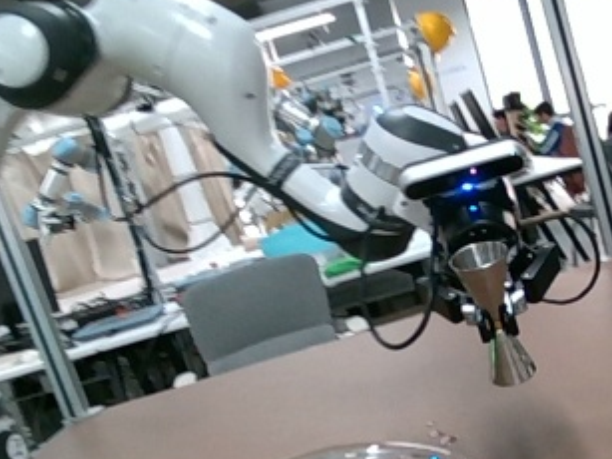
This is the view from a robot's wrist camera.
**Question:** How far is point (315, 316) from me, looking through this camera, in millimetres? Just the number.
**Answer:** 2364

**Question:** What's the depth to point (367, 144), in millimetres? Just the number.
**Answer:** 790

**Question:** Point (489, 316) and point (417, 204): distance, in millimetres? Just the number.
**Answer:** 159

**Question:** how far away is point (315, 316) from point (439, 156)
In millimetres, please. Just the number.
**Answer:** 1670

